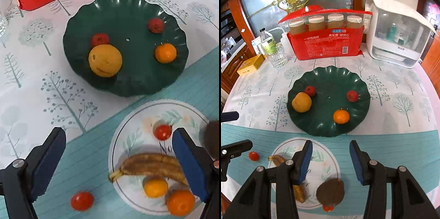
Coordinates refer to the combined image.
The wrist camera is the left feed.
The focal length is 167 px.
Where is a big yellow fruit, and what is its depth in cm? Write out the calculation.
Pixel: (105, 61)
Edge pixels: (88, 61), (122, 61)
Size in pixels = 122 − 88 = 34 px
Actual size ≈ 5.4 cm
Depth = focal length × actual size / size in pixels = 167 × 5.4 / 34 = 26.5 cm
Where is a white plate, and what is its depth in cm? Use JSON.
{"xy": [118, 163], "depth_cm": 24.3}
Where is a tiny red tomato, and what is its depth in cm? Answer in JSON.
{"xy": [163, 132], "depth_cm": 24.5}
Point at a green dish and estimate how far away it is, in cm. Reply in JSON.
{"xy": [126, 90], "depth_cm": 26.9}
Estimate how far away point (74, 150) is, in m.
0.245
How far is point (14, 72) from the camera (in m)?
0.285
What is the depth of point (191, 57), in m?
0.329
